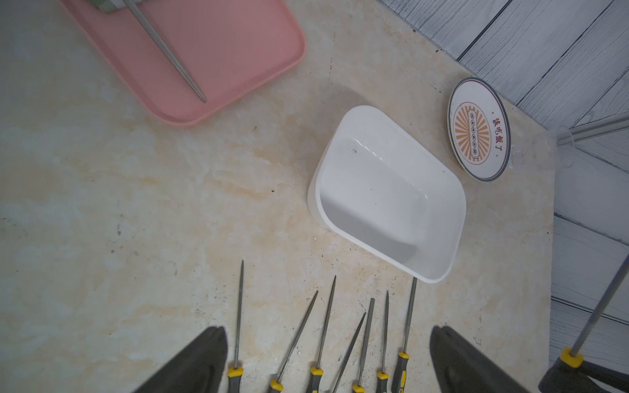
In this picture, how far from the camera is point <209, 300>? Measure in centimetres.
25.0 centimetres
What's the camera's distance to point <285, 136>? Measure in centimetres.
29.9 centimetres
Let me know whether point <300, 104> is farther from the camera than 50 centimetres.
No
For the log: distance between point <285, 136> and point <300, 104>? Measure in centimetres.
5.1 centimetres
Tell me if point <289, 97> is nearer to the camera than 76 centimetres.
Yes
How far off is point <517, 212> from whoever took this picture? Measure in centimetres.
51.5 centimetres
